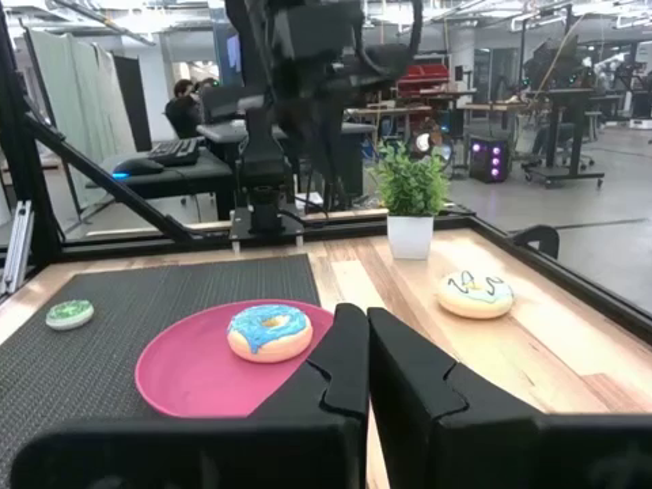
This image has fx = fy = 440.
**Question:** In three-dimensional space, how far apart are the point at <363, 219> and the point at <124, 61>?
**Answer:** 3.82 metres

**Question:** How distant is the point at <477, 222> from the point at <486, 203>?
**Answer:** 2.82 metres

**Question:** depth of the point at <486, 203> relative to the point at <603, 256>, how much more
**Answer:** 0.91 metres

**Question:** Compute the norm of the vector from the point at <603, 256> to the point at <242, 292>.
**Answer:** 2.55 metres

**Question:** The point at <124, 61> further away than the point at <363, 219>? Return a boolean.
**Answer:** True

